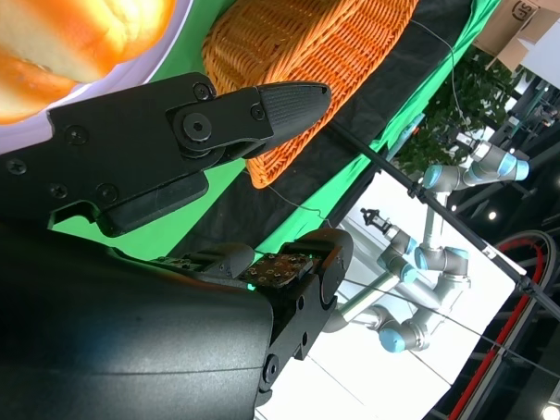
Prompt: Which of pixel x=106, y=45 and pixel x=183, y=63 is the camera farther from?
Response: Pixel x=183, y=63.

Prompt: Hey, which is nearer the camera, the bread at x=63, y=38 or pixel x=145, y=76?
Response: The bread at x=63, y=38.

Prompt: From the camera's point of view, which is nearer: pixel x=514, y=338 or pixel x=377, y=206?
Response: Pixel x=377, y=206.

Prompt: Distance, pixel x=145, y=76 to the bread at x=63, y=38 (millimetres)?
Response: 120 millimetres.

